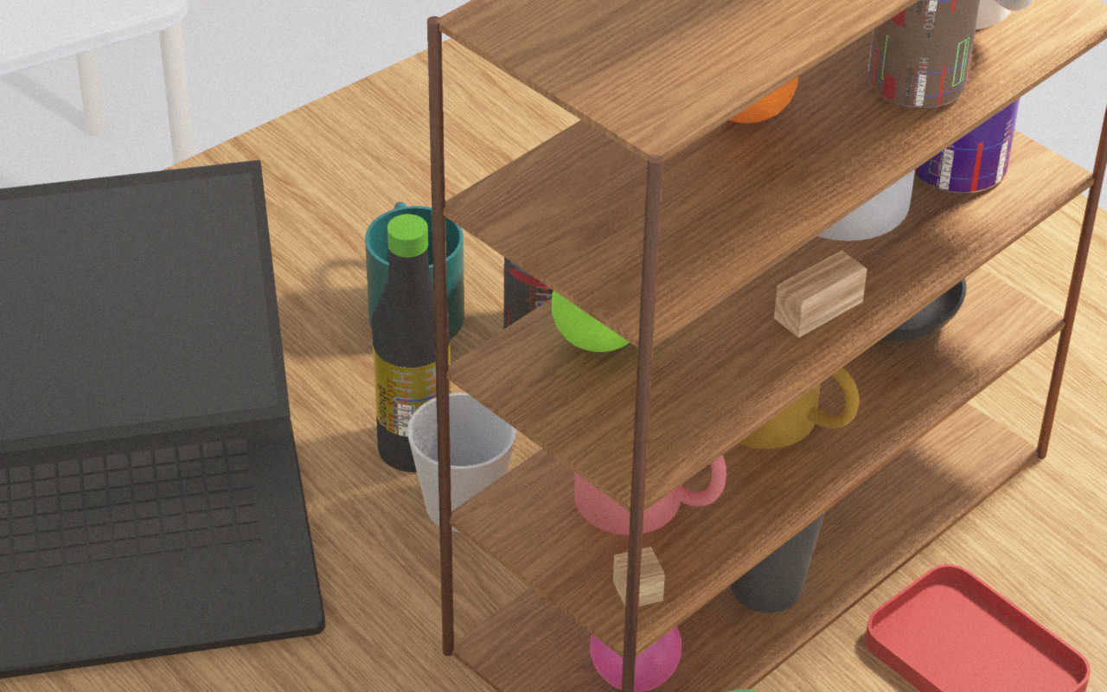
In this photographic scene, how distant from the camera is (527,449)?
6.720ft

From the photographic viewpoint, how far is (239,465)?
6.601 ft

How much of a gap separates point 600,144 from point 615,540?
29.7cm

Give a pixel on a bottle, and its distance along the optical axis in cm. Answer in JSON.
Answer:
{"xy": [404, 340], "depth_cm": 193.2}

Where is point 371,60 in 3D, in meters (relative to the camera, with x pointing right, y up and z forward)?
(-0.267, 0.417, 3.714)

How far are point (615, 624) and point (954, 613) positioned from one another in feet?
1.088

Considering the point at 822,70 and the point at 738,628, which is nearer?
the point at 822,70

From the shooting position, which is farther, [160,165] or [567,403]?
[160,165]

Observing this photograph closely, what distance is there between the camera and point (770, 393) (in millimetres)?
1682

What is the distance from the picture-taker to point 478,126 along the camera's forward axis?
92.81 inches

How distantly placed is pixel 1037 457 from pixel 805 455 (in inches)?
11.59

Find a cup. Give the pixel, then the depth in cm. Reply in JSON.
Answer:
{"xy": [470, 450], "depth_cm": 200.3}

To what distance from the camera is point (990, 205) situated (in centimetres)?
182.8

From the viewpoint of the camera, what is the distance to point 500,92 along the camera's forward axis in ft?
7.860

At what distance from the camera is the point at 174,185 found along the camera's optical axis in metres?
2.014

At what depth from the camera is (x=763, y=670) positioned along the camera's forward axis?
1.875 metres

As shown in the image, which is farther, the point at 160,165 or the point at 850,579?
the point at 160,165

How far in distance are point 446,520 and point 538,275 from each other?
0.970ft

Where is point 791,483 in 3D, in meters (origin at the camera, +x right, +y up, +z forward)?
(0.171, -0.099, 1.819)
